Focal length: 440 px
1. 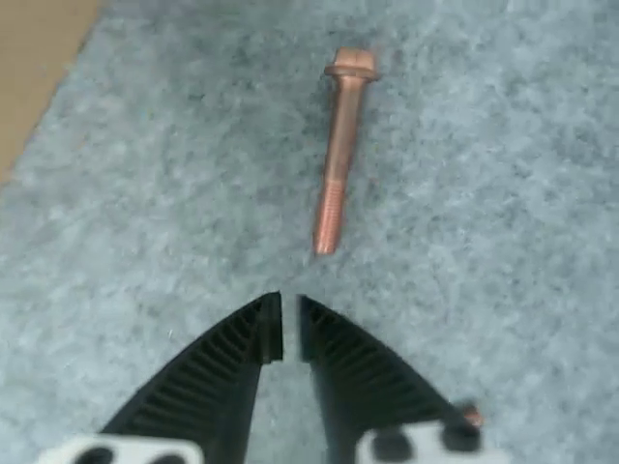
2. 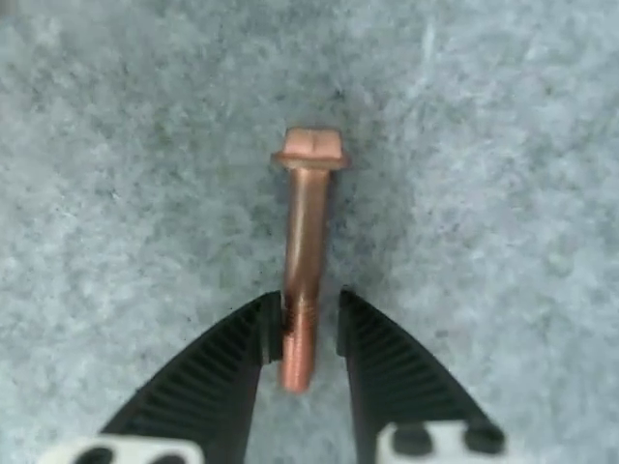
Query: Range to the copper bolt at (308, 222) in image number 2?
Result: ~4.4 inches
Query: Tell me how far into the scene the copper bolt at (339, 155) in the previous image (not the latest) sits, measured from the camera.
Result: ~6.4 inches
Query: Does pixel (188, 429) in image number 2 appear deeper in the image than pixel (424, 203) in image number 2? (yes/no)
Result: no
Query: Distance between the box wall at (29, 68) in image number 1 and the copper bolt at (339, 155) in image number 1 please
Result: ~4.7 inches
